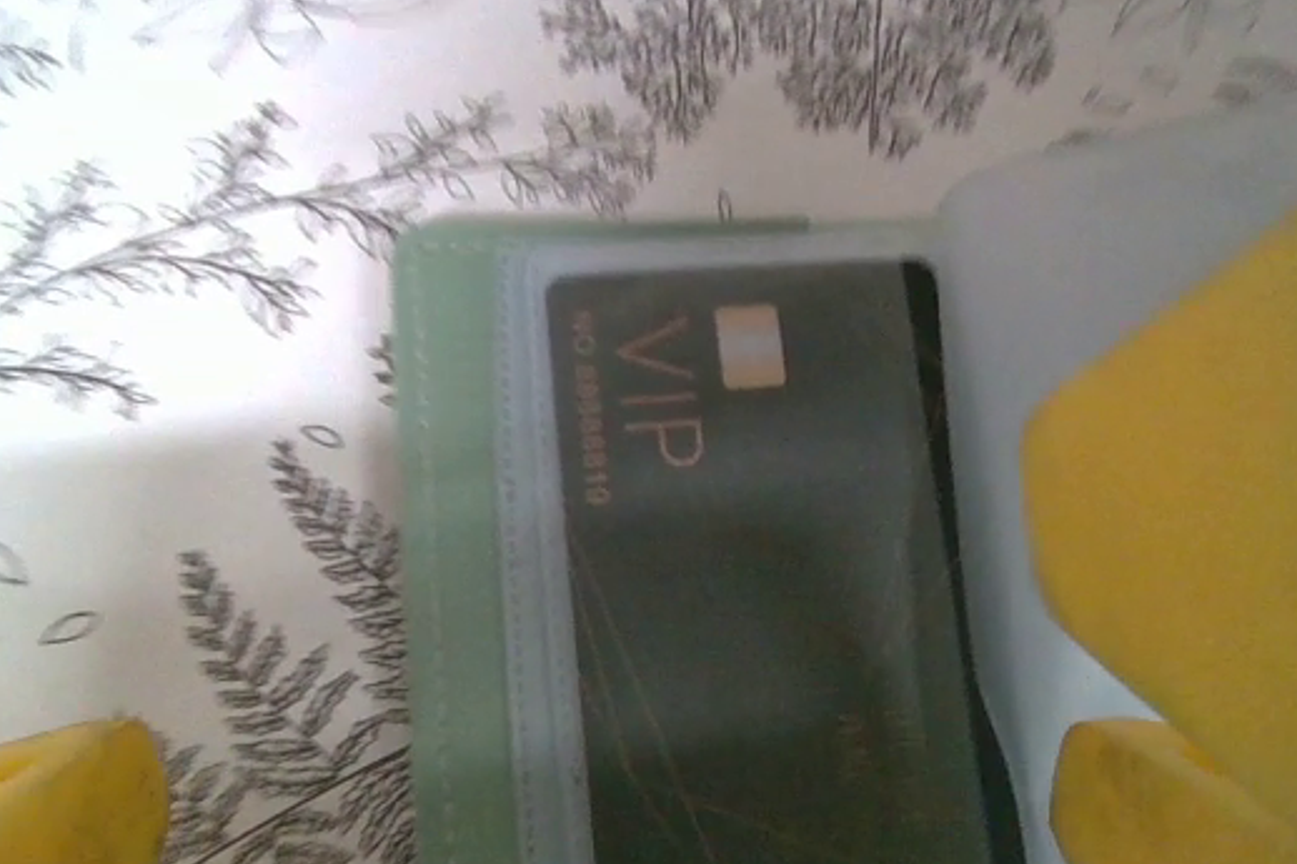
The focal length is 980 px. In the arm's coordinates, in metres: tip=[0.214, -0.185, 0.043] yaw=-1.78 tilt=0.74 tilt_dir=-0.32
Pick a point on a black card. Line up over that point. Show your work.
Black card: at (749, 419)
Where the gripper would land: (624, 746)
Error right in the image ≈ 0.016 m
Error up in the image ≈ 0.039 m
Image right, in the arm's axes = (cos(yaw), sin(yaw)) = (cos(-1.78), sin(-1.78)) = (-0.208, -0.978)
Image up, in the arm's axes = (-sin(yaw), cos(yaw)) = (0.978, -0.208)
Move = error right · image right + error up · image up = 0.016 · (-0.208, -0.978) + 0.039 · (0.978, -0.208) = (0.035, -0.024) m
Goal = tip + move = (0.214, -0.185) + (0.035, -0.024) = (0.249, -0.209) m
Distance to move = √(0.035² + (-0.024)²) = 0.042 m
Lined up before moving (within 0.02 m)? 0.042 ≥ 0.02, so no
